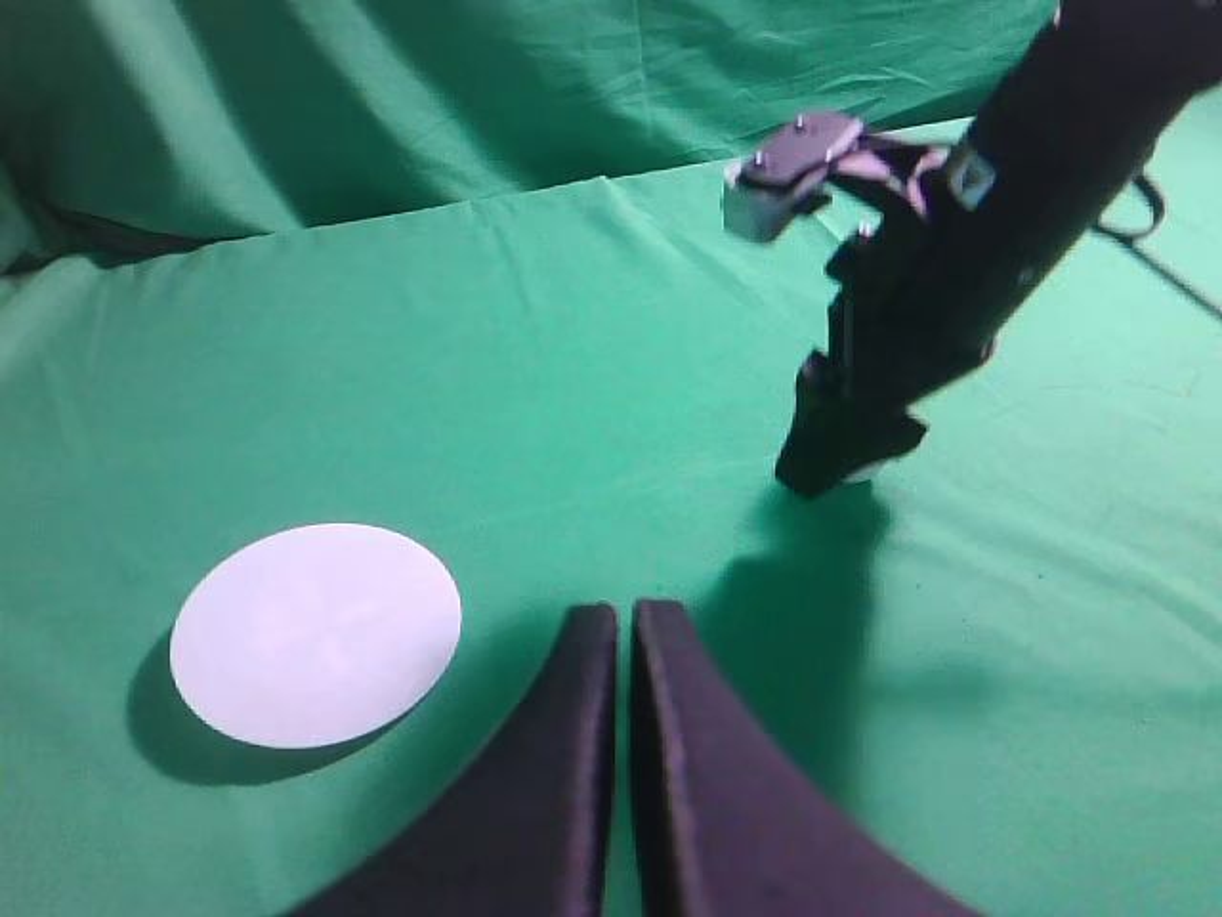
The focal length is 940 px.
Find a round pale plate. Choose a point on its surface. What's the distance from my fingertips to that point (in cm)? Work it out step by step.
Where the fingertips would meet: pixel (628, 673), depth ~ 12.0 cm
Round pale plate: pixel (319, 631), depth ~ 40.4 cm
Ahead = object depth - fingertip depth = 40.4 - 12.0 = 28.4 cm
Right of the fingertips ~ -12.7 cm
Down from the fingertips ~ 5.6 cm
Straight-line distance = sqrt(ahead**2 + right**2 + down**2) = sqrt(28.4**2 + (-12.7)**2 + 5.6**2) = 31.6 cm
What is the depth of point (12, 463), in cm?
51.8
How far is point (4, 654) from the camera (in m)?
0.41
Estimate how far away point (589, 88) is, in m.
0.75
